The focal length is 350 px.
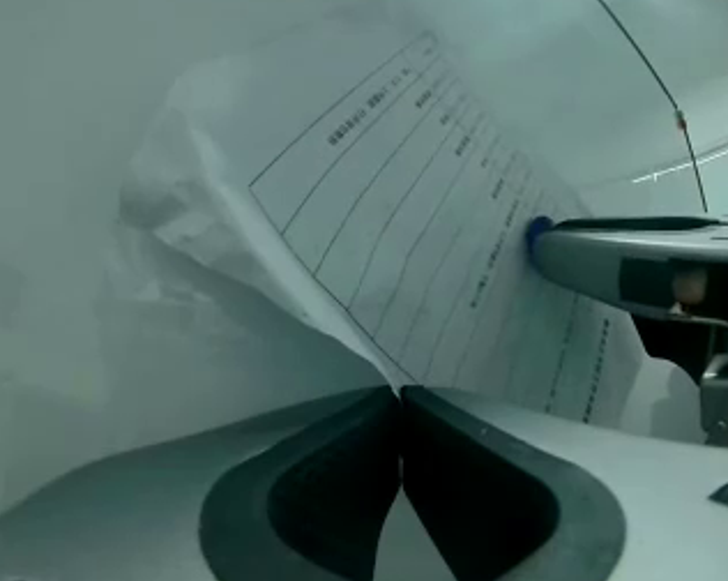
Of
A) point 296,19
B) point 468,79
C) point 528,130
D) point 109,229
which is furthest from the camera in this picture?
point 528,130

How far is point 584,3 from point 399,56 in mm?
513

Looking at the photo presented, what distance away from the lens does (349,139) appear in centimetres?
14.5

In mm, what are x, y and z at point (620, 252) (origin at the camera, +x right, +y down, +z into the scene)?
(115, -13, 132)

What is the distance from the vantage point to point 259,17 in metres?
0.128

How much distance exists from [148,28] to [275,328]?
133 mm

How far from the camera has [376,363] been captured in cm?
14.3

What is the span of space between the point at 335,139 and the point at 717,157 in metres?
2.437

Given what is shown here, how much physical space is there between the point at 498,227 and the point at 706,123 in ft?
8.093

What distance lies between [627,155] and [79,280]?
0.487m

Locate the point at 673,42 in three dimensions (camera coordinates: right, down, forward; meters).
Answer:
(1.930, -1.460, 1.312)

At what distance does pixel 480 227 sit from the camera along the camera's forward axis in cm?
17.4

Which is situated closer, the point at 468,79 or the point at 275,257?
the point at 275,257

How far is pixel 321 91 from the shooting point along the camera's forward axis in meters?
0.140

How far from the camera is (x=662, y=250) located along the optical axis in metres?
0.118

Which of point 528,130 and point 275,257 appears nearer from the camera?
point 275,257

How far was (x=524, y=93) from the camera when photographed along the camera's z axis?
219mm

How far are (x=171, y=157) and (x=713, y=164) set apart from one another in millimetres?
2505

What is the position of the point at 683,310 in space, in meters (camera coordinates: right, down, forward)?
(0.135, 0.015, 0.116)

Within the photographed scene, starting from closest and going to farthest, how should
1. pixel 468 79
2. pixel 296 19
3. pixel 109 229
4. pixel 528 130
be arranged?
pixel 109 229 < pixel 296 19 < pixel 468 79 < pixel 528 130

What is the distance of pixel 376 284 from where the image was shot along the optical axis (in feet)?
0.472

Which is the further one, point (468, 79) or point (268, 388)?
point (468, 79)

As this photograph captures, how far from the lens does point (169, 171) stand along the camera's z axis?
0.387 feet
